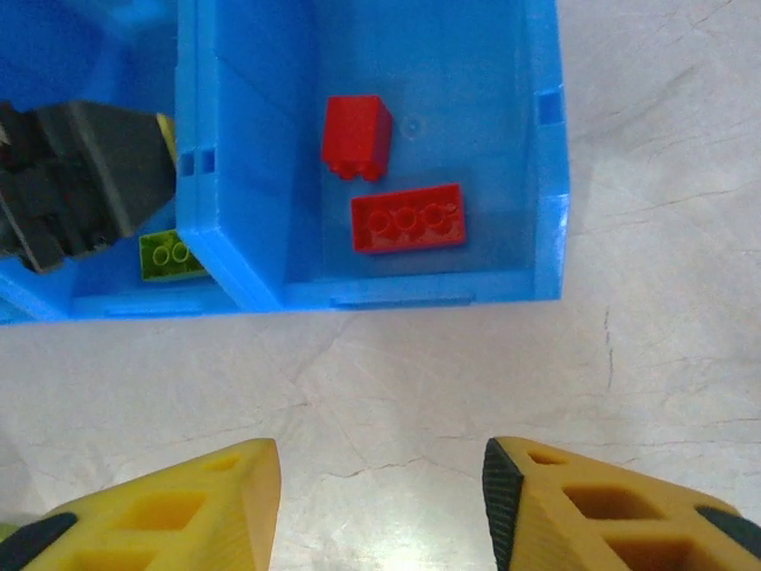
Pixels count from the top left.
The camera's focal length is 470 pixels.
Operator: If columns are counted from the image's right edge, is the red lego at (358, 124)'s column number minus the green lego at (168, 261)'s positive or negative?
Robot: negative
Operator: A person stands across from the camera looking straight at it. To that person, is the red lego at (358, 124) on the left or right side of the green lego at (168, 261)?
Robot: left
